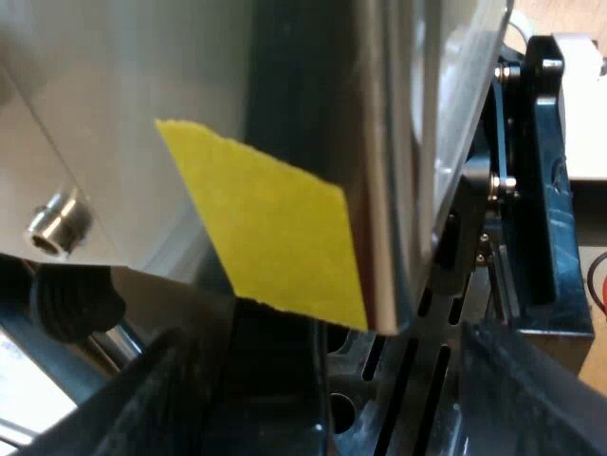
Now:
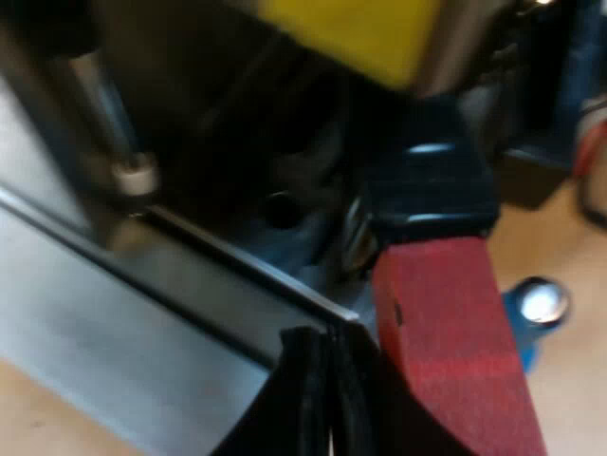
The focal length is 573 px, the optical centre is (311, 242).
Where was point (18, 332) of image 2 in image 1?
out of view
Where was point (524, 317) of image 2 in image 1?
out of view
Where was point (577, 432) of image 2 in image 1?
out of view
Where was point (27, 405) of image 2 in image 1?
out of view
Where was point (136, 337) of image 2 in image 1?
out of view
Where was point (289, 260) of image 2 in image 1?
out of view
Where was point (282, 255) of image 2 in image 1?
out of view
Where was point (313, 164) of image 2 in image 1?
[346, 362]
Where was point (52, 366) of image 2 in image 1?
out of view
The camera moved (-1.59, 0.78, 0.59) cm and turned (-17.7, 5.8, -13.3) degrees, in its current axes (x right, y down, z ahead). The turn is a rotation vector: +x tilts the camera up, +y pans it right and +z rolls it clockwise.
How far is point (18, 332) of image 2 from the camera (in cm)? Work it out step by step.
Same point in image 1: out of view, so can't triangulate
Depth ≈ 23.9 cm
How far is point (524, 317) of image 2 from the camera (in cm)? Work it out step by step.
Same point in image 1: out of view, so can't triangulate
Depth ≈ 25.1 cm
